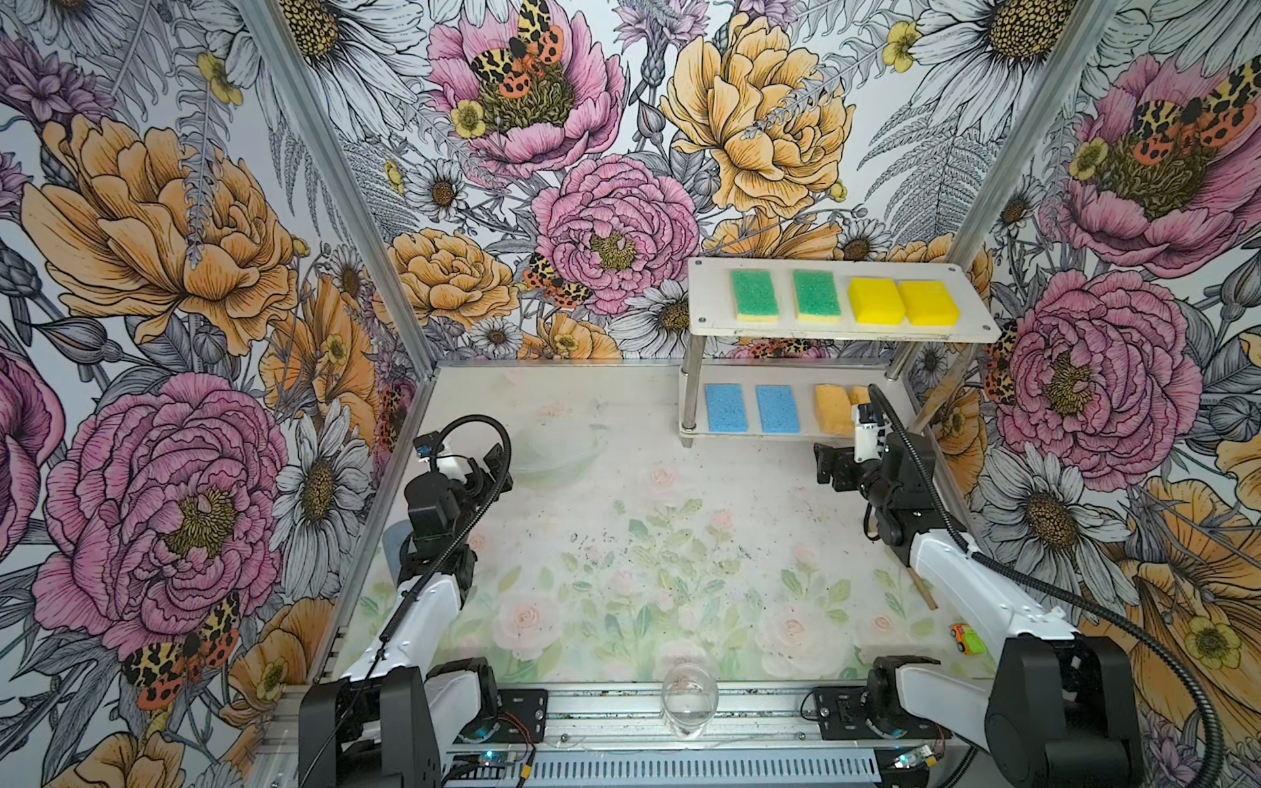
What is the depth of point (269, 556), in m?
0.75
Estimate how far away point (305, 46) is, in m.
0.78
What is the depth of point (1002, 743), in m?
0.45
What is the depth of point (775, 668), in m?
0.80
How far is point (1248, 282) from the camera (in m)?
0.56
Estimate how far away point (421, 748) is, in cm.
42.1
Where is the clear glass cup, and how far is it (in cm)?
(689, 695), 78.3 cm
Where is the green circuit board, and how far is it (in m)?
(923, 752), 0.721 m
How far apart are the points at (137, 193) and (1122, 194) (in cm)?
125.8
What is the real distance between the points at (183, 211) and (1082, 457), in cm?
129.5
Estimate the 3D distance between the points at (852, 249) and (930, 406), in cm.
36.5
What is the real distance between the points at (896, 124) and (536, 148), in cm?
63.9
